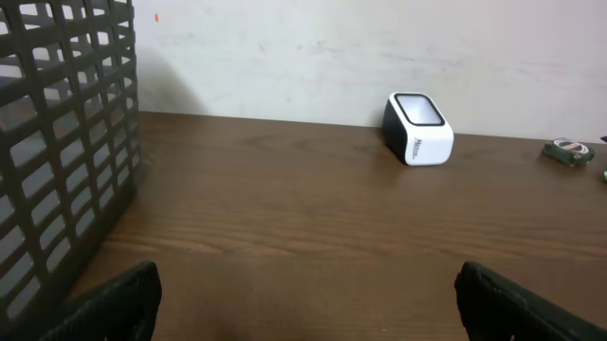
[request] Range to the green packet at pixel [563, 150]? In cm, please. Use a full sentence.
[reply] The camera is separated from the green packet at pixel [563, 150] by 56.4 cm.
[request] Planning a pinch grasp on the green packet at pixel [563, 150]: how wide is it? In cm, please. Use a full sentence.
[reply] The width of the green packet at pixel [563, 150] is 4.5 cm.
